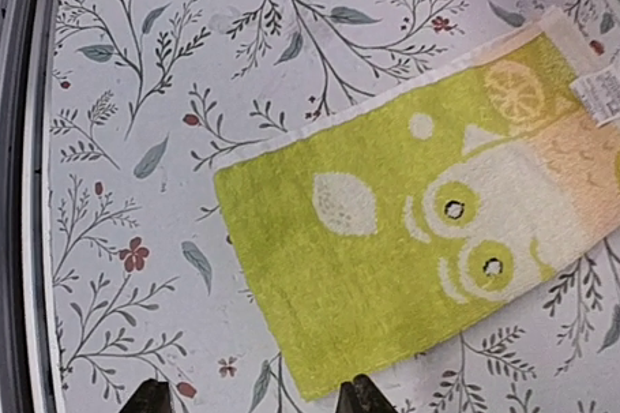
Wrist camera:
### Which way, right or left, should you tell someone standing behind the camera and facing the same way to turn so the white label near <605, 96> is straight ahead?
Right.

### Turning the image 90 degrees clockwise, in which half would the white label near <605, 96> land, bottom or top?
Bottom.

